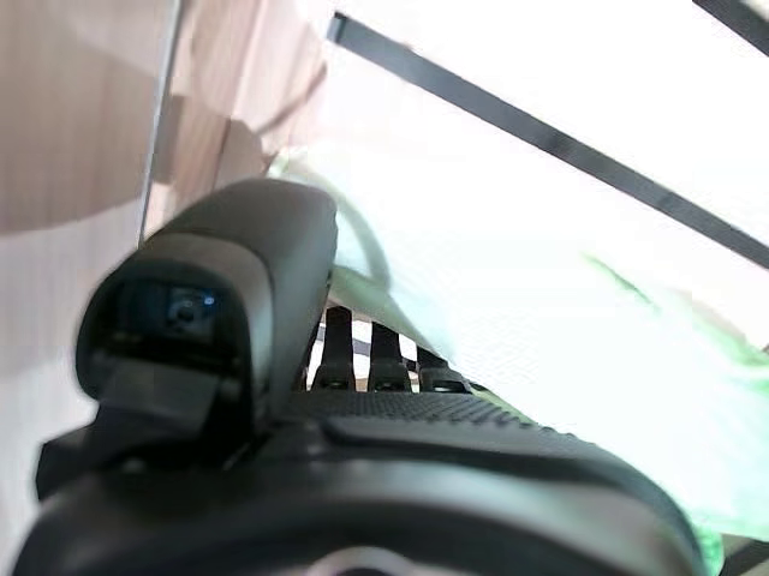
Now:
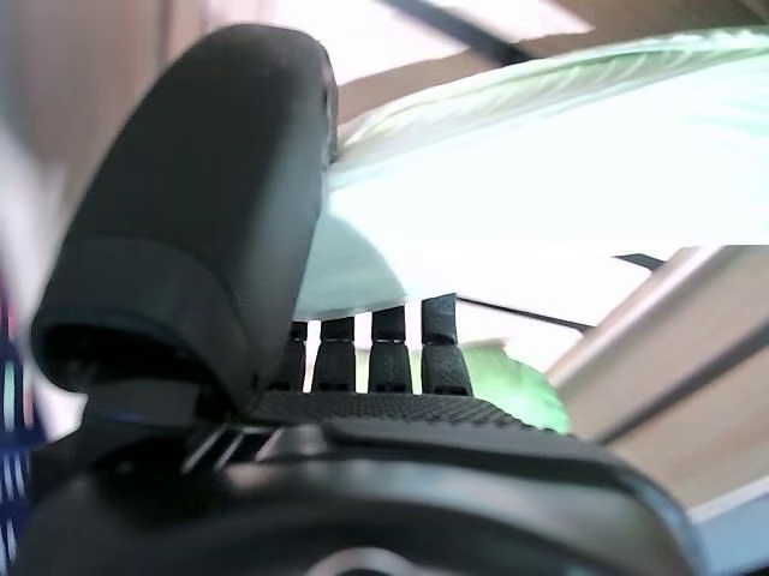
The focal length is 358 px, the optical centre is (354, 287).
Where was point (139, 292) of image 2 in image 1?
moved
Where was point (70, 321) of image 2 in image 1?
on the gripper
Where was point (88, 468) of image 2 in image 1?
on the gripper
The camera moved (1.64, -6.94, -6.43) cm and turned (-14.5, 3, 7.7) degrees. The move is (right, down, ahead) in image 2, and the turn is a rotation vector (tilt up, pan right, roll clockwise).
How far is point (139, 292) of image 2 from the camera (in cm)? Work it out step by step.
Match in image 1: it moved, so can't triangulate
Depth by eye ~ 4.8 cm
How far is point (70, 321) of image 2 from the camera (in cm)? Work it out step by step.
Match in image 1: it moves with the camera, so can't triangulate
Depth by eye ~ 4.6 cm
